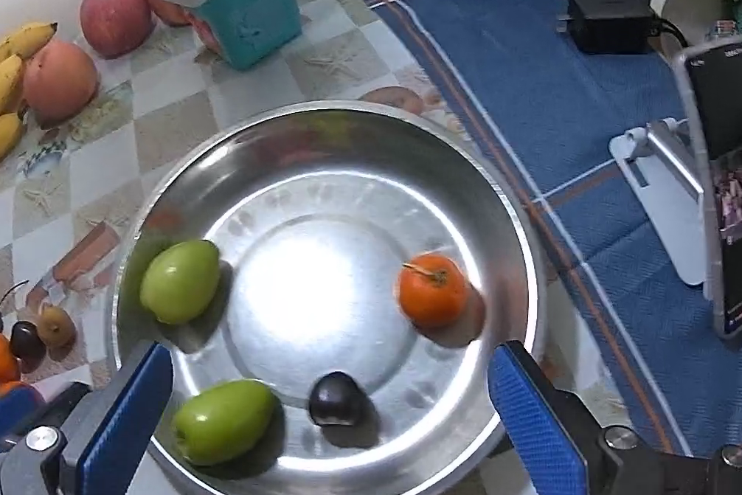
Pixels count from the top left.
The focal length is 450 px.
Compared with the spot now at the image centre, does the green pear-shaped fruit @ (224,420) slip out of the picture later or earlier when the camera turns right?
A) later B) earlier
B
Relative to the green pear-shaped fruit @ (224,420), is steering to the left a move away from or toward it?
A) away from B) toward
B
